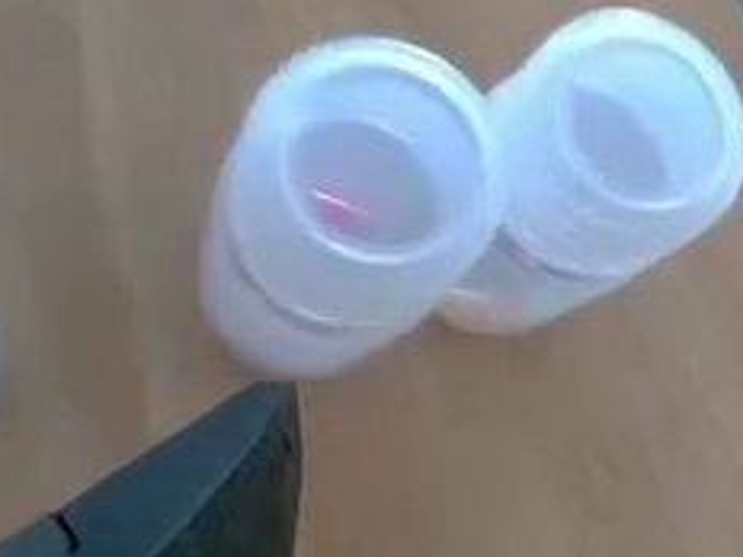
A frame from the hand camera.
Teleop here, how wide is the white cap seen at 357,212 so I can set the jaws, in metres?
0.031 metres
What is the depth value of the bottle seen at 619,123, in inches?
5.2 inches
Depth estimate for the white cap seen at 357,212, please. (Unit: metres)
0.119 metres
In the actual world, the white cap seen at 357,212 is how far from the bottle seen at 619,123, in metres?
0.037 metres
